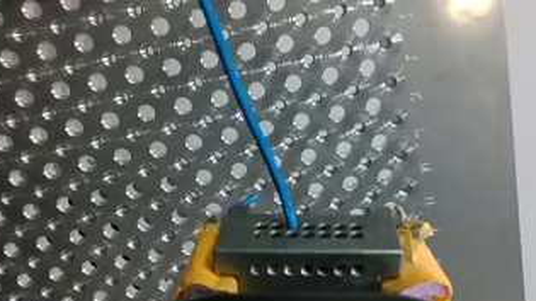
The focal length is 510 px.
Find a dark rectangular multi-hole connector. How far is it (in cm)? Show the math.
Pixel: (336, 255)
Opposite edges: (217, 249), (400, 251)
Size in pixels = √((400 - 217)² + (251 - 249)²) = 183 px
Physical size ≈ 4.2 cm
Distance = focal length × physical size / size in pixels = 510 × 4.2 / 183 = 11.7 cm
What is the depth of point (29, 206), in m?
0.291
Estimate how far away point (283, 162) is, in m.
0.285
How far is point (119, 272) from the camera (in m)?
0.305
